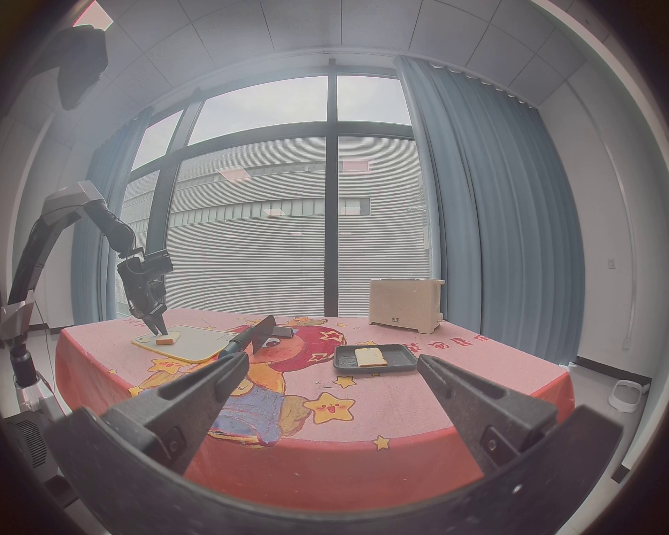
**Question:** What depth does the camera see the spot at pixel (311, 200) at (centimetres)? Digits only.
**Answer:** 108.7

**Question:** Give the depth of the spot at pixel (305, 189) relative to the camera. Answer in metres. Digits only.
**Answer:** 1.092

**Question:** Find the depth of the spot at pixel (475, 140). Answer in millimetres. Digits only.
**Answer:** 873

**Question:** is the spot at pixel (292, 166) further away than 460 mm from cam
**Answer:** yes

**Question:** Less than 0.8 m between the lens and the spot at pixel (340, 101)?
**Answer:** no

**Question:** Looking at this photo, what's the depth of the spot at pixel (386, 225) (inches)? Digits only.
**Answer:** 41.0

